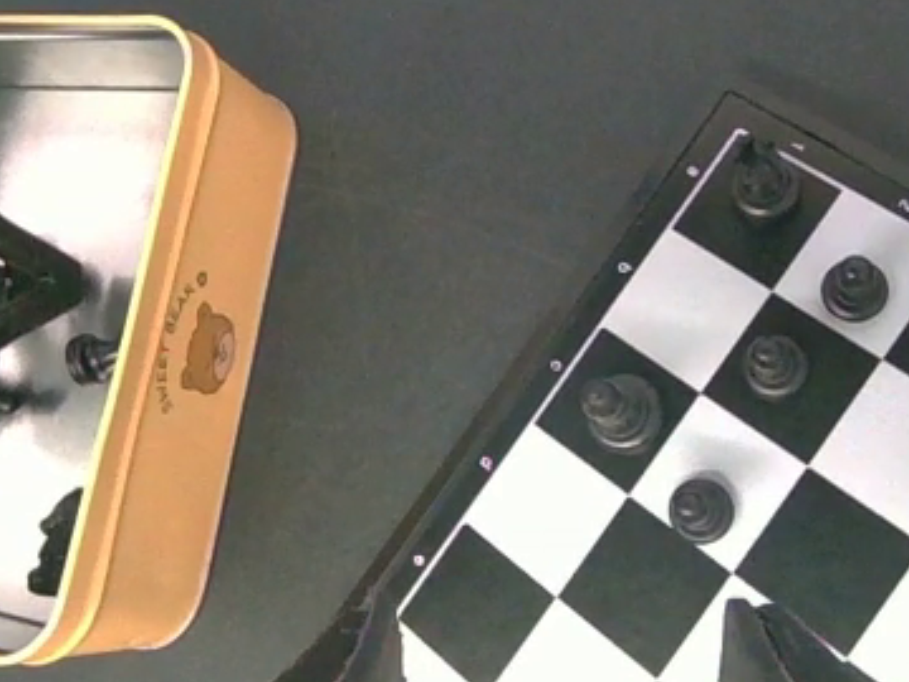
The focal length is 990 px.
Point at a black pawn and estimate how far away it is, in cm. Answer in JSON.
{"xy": [854, 286], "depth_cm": 23.8}
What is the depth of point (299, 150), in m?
0.325
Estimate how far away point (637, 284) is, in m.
0.261
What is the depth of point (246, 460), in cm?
30.4
